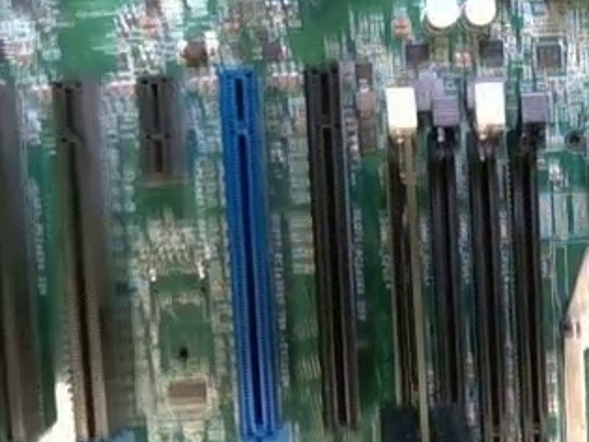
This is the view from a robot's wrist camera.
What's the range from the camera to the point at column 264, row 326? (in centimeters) 18.4 cm.
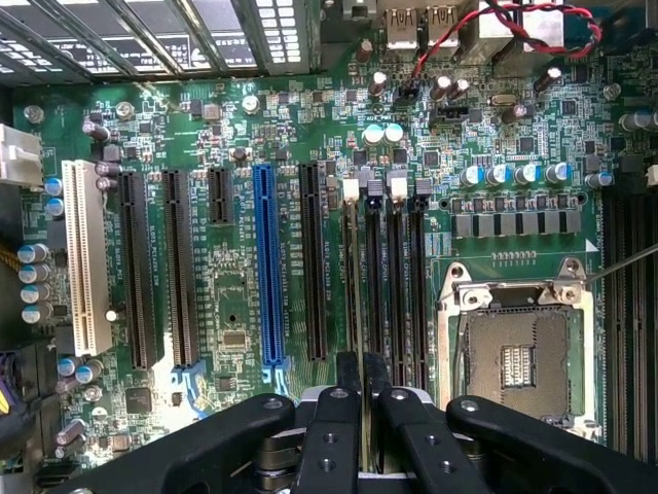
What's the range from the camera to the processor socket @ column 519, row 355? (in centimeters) 19.5 cm.
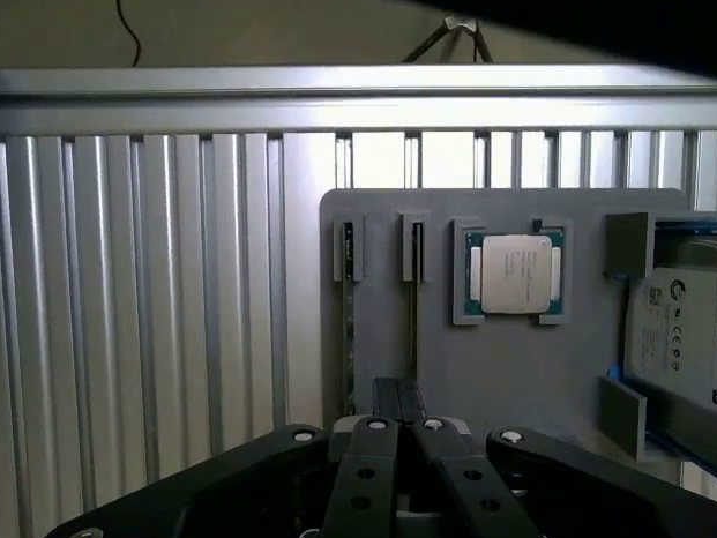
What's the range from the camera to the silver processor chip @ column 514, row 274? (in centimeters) 24.4 cm.
